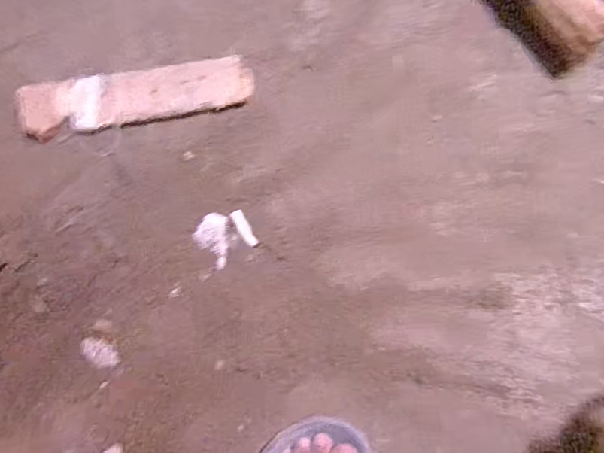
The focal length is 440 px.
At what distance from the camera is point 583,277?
45.8 cm

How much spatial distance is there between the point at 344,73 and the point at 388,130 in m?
0.085

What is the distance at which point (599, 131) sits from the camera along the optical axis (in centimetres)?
47.1

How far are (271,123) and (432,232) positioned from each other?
222mm

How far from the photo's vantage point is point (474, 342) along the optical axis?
47.2 centimetres

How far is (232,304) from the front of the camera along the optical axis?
0.466 metres

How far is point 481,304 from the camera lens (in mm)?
471

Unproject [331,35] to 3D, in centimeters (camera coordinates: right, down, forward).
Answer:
(3.4, -22.3, 51.5)

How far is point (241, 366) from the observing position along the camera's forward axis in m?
0.470

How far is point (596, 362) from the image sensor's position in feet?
1.447

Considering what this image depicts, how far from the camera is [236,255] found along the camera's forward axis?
0.480 m

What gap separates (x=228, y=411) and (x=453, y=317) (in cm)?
26.4

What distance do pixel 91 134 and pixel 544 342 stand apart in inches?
22.14

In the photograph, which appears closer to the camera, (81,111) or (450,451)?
(450,451)

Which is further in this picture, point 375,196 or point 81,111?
point 81,111

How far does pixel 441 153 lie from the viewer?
0.478m

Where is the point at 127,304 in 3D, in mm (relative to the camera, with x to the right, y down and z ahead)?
(-186, 83, 474)

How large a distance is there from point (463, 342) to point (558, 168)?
213 millimetres

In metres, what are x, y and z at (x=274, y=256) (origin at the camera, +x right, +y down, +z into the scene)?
(-0.031, 0.033, 0.490)

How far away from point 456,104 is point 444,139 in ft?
0.128

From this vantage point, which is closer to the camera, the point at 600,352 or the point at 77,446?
the point at 600,352
